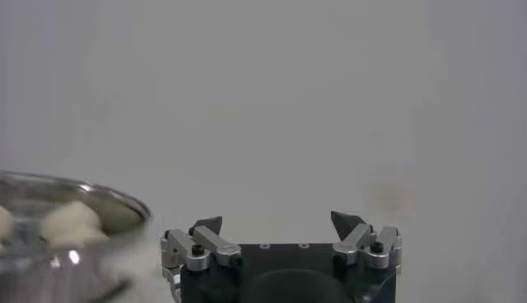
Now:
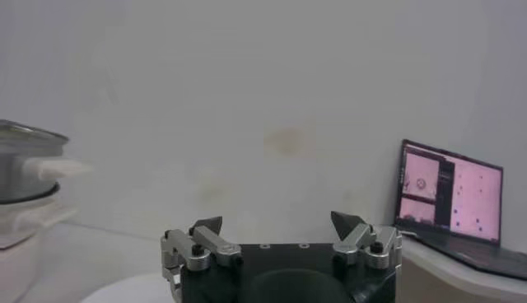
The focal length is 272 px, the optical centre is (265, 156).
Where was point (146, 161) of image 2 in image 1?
[230, 214]
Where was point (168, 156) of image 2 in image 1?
[252, 209]
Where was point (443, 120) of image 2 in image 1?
out of view
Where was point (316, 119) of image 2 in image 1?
[429, 165]
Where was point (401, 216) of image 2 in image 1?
out of view
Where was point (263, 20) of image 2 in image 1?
[357, 52]
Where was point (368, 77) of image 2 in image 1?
[504, 107]
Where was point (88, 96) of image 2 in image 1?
[178, 147]
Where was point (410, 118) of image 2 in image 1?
out of view
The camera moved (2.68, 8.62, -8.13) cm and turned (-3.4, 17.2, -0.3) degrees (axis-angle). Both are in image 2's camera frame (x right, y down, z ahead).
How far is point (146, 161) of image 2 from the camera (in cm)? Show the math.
In image 1: (230, 214)
Lens distortion: small
Corrected for the turn = (230, 214) rotated by (3.4, -17.2, 0.3) degrees = (141, 201)
Disparity in y = 201 - 161 = 40 px
Pixels from centre = 201 - 156 = 45 px
Depth = (focal length · move down - pixels from centre · move ahead) / disparity = (272 · 8.62 - 45 · (-8.13)) / 40 = (2344.64 - (-365.85)) / 40 = 2710.49 / 40 = 67.8 cm
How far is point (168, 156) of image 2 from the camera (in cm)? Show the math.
In image 1: (252, 209)
Lens distortion: small
Corrected for the turn = (252, 209) rotated by (3.4, -17.2, 0.3) degrees = (167, 195)
Disparity in y = 195 - 156 = 39 px
Pixels from centre = 195 - 156 = 39 px
Depth = (focal length · move down - pixels from centre · move ahead) / disparity = (272 · 8.62 - 39 · (-8.13)) / 39 = (2344.64 - (-317.07)) / 39 = 2661.71 / 39 = 68.2 cm
